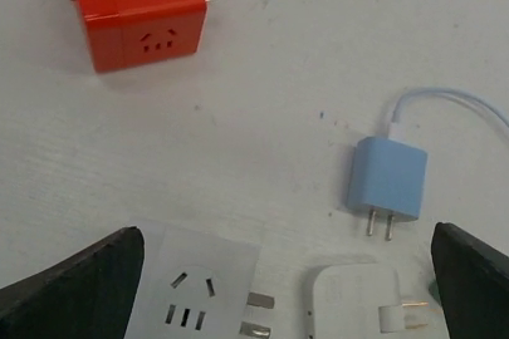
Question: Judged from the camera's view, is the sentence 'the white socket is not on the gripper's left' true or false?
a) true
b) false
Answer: b

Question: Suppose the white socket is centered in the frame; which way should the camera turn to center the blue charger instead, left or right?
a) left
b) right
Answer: b

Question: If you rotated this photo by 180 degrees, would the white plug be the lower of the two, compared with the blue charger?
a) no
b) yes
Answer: a

